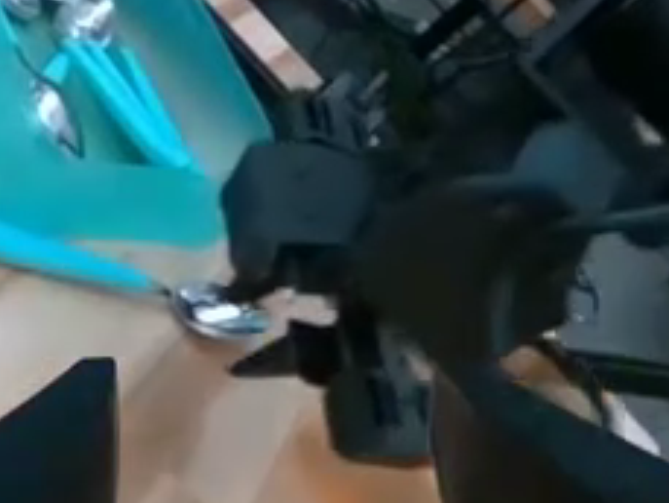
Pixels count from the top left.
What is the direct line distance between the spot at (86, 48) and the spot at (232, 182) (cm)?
23.5 cm
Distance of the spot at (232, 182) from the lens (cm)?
37.5 cm
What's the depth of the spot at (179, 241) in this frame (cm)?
54.0 cm
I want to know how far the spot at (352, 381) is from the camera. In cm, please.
38.1 cm
